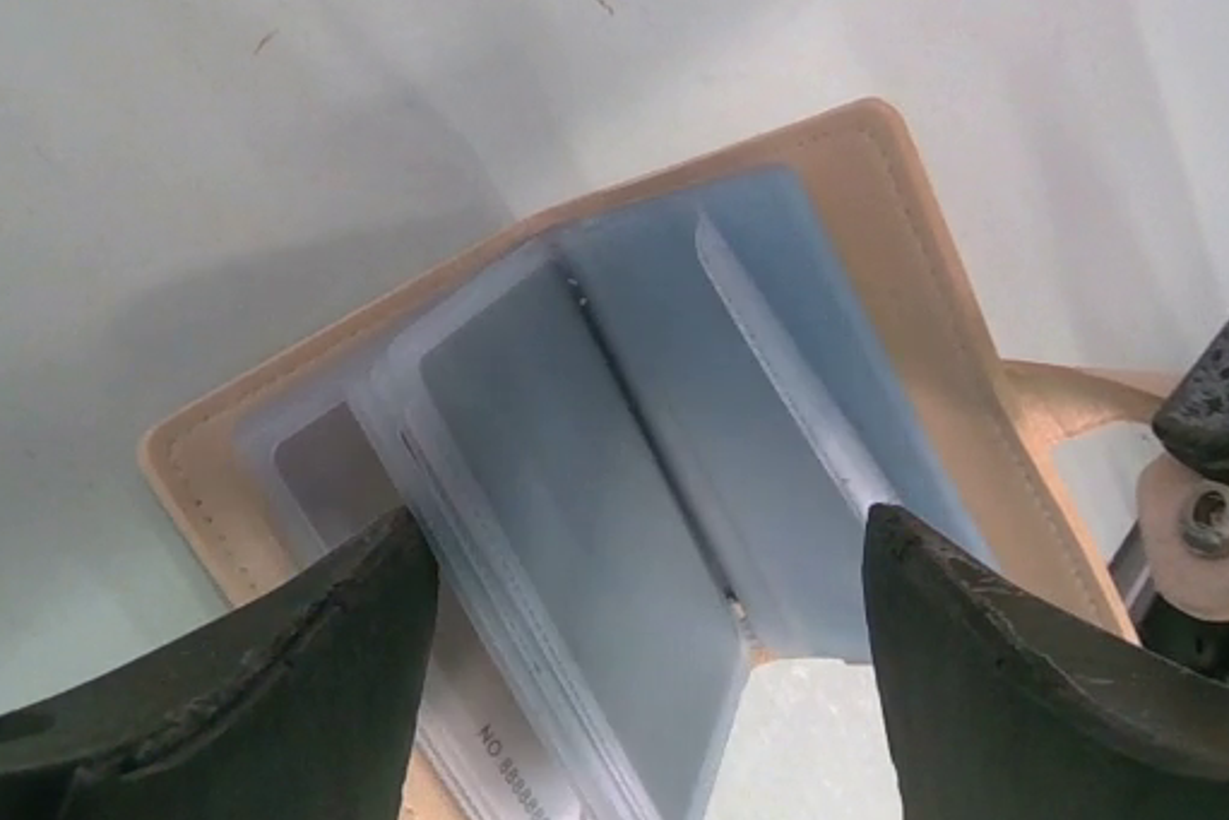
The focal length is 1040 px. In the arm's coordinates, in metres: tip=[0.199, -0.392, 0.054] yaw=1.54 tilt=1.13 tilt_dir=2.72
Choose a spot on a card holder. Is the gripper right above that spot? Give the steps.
Card holder: pixel (559, 388)
Going straight down, the gripper lands at: (599, 528)
Gap right in the picture ≈ -0.007 m
Gap up in the picture ≈ 0.022 m
Picture right, in the arm's axes = (cos(yaw), sin(yaw)) = (cos(1.54), sin(1.54)) = (0.031, 1.000)
Picture up, in the arm's axes = (-sin(yaw), cos(yaw)) = (-1.000, 0.031)
Move = gap right * picture right + gap up * picture up = -0.007 * (0.031, 1.000) + 0.022 * (-1.000, 0.031) = (-0.022, -0.006) m
Goal = tip + move = (0.199, -0.392) + (-0.022, -0.006) = (0.177, -0.398) m
Length of the move = sqrt((-0.022)^2 + (-0.006)^2) = 0.023 m
Lined up (within 0.02 m)? 0.023 >= 0.02, so no
